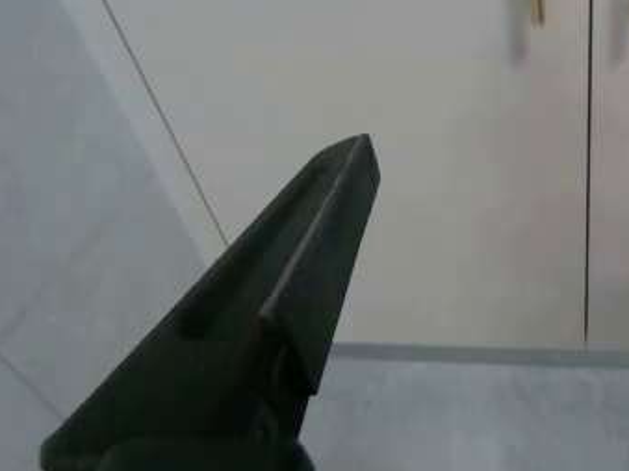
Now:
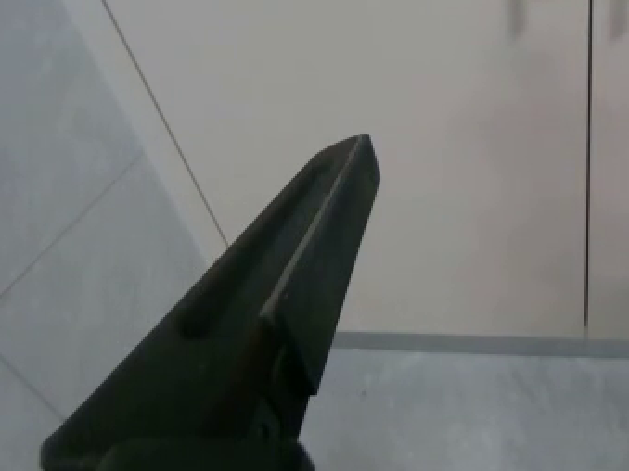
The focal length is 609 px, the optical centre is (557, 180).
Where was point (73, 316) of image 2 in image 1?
[85, 331]
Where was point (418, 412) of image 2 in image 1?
[420, 421]
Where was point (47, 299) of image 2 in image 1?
[61, 315]
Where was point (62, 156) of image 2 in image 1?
[75, 176]
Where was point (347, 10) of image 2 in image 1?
[354, 35]
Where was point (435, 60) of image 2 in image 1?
[438, 82]
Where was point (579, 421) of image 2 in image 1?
[579, 431]
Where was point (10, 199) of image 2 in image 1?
[26, 219]
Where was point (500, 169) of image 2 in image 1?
[501, 187]
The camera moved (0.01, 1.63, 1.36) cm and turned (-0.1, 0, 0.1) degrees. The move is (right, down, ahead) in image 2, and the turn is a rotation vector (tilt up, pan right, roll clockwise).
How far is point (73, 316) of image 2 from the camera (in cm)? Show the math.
Same point in image 1: (85, 331)
Lens distortion: too large to triangulate
Depth by eye ≈ 52.9 cm
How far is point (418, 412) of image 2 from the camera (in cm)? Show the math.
Same point in image 1: (420, 421)
Lens distortion: small
With the camera's turn undone = (420, 421) rotated by (0.1, 0, -0.1) degrees = (421, 420)
Parallax in y = 420 − 412 = 8 px, too small to triangulate
Depth by eye ≈ 81.9 cm
